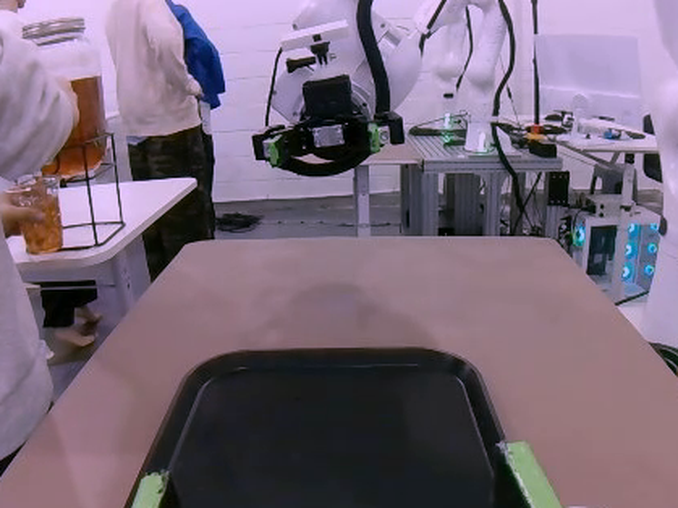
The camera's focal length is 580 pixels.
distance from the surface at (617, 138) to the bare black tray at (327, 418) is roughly 8.3ft
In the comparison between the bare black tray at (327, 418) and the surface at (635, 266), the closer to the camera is the bare black tray at (327, 418).
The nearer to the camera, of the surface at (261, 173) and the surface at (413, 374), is the surface at (413, 374).
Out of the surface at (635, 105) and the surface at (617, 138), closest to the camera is the surface at (635, 105).
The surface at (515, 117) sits 10.9ft from the camera.
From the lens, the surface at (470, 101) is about 8.3ft away.
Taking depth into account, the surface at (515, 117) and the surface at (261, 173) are 6.0ft apart.
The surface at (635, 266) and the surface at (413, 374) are 8.8ft apart.
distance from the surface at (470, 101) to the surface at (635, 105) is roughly 2.4ft
